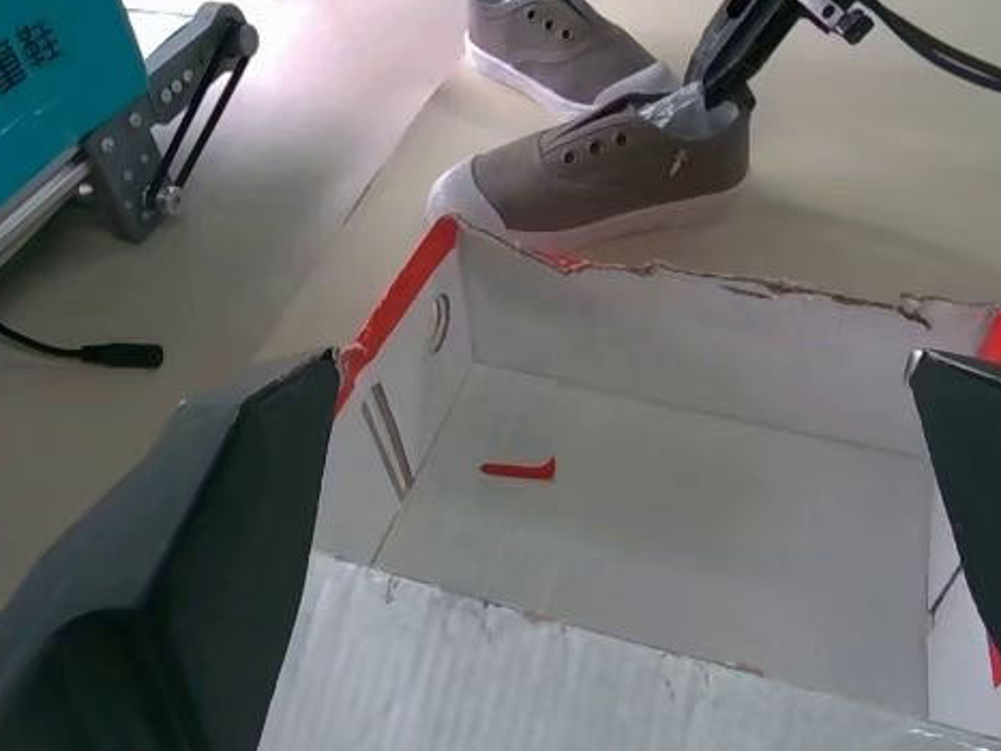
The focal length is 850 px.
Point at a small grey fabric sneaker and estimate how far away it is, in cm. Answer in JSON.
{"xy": [541, 43], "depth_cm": 49.3}
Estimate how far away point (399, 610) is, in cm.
20.9
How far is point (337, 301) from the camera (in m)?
0.405
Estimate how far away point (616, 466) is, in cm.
33.3
